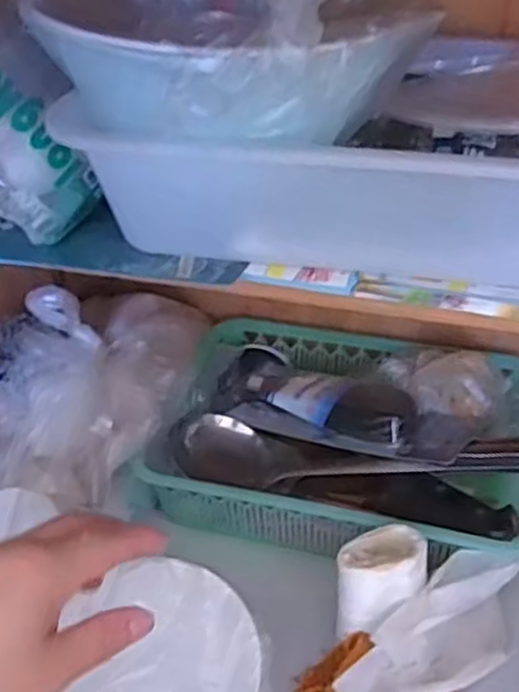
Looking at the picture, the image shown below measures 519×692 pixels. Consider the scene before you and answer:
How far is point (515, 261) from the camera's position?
15.41 inches

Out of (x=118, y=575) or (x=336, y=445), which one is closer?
(x=118, y=575)

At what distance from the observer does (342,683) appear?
0.46m

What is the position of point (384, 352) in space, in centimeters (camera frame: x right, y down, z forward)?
(12.4, 0.7, 70.9)

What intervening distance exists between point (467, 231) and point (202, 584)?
0.839 feet

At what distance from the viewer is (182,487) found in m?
0.59

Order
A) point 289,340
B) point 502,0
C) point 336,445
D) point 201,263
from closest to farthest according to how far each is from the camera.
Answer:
point 201,263 < point 502,0 < point 336,445 < point 289,340

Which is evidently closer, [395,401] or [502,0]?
[502,0]

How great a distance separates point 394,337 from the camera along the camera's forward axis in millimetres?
725

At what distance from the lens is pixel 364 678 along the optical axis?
1.510ft

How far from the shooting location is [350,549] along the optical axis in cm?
48.5

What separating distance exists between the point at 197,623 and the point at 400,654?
145mm

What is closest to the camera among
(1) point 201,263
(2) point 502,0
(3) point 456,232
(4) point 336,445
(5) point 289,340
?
(3) point 456,232

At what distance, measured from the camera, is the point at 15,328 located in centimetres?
63.7

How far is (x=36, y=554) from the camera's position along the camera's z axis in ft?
1.03

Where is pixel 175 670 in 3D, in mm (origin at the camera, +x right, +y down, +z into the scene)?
(-48, 187, 405)

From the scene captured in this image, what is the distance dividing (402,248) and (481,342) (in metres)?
0.33

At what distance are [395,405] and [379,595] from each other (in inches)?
7.18

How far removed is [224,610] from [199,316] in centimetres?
38.0

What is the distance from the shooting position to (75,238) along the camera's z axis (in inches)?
18.38

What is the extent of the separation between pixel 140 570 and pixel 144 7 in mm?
350

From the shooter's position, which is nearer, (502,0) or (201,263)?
(201,263)

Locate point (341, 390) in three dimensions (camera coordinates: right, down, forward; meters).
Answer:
(0.075, 0.041, 0.653)
